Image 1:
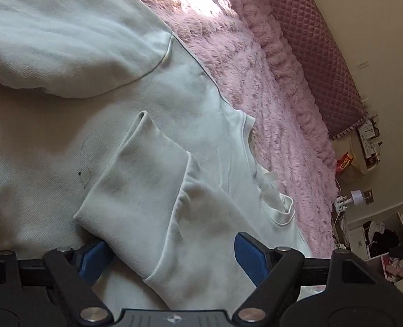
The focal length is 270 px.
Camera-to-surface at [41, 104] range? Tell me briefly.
Depth: 4.6 inches.
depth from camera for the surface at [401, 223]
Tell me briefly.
It's roughly 88.9 inches from the lens.
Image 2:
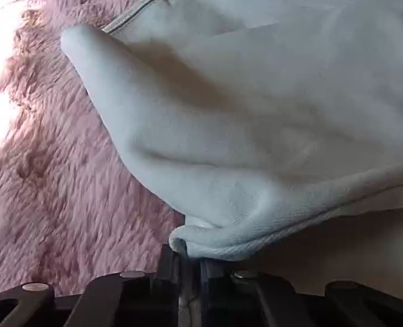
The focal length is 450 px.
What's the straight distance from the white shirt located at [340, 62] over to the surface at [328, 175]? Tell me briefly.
Somewhere around 3.4 inches.
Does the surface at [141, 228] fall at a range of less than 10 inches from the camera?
yes
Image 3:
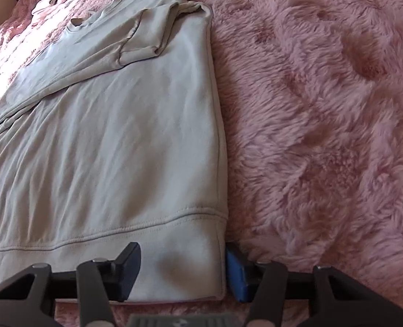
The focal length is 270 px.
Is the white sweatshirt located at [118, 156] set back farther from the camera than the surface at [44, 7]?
no
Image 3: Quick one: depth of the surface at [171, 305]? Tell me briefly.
Depth: 5.8 inches.
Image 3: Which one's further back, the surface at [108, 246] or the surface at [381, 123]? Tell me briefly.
Probably the surface at [108, 246].
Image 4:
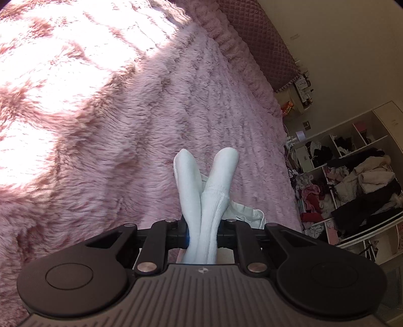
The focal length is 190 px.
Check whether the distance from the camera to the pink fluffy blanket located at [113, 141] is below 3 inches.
no
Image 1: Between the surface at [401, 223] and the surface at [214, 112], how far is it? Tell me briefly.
It's about 118.1 inches.
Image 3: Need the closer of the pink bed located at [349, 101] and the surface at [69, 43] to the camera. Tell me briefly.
The closer one is the pink bed located at [349, 101].
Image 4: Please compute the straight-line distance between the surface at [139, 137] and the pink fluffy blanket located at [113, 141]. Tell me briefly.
Looks like 1.5 inches.
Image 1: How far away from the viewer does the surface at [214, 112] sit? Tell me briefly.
Estimated at 12.1 inches.
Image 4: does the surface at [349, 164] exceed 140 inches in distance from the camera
no
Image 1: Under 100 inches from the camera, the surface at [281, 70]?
yes
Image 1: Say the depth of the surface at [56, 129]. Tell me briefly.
Maybe 4.8 inches.
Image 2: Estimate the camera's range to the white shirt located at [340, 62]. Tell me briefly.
That's 8.5 inches.
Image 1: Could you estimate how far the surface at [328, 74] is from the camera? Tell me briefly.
Depth: 67.4 inches.
